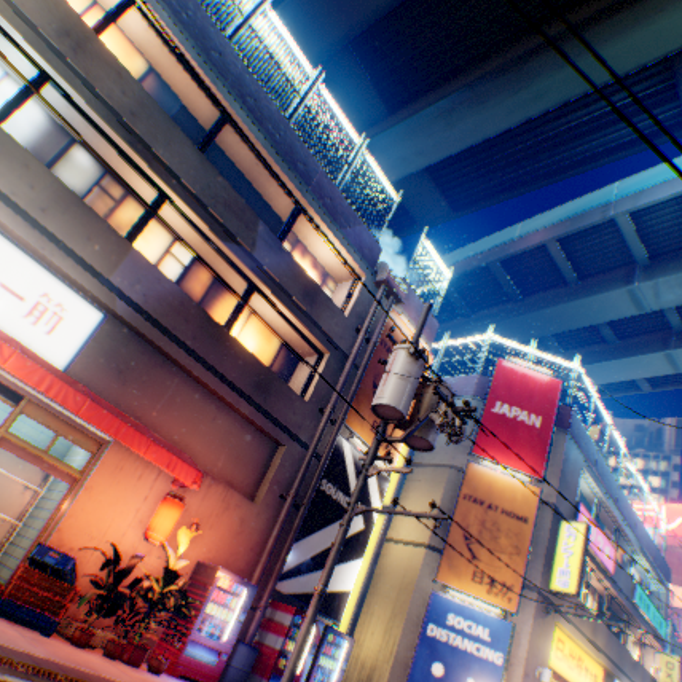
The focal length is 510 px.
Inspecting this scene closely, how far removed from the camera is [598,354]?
32400mm

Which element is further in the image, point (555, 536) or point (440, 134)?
point (440, 134)

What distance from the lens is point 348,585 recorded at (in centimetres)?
1303

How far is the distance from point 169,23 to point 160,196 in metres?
3.80

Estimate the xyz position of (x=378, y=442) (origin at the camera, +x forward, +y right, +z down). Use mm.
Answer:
(11301, 833, 2342)

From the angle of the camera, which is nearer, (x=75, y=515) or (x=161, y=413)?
(x=75, y=515)

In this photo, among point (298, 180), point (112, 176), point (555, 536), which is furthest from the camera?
point (555, 536)

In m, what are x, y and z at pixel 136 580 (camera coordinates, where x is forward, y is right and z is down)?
(8.01, -3.42, 4.03)

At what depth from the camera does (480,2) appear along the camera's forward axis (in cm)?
2283

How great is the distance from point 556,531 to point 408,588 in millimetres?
5810

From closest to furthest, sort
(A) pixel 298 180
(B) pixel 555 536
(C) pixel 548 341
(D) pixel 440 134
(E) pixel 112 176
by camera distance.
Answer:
(E) pixel 112 176, (A) pixel 298 180, (B) pixel 555 536, (D) pixel 440 134, (C) pixel 548 341

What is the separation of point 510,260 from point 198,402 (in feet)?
79.2

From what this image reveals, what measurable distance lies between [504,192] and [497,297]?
6.68 metres

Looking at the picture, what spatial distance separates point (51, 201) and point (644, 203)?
25240 mm

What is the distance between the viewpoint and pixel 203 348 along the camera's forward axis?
11.3m

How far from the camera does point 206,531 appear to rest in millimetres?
10539

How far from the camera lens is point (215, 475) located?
11265 millimetres

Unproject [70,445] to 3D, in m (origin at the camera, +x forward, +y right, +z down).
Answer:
(10.74, -5.86, 2.31)

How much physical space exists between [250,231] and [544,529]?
13.4 meters

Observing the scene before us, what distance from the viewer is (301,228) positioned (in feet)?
50.0

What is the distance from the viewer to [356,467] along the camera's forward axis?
13957 millimetres

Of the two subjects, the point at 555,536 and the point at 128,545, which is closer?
the point at 128,545

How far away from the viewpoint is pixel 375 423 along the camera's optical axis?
48.7 ft
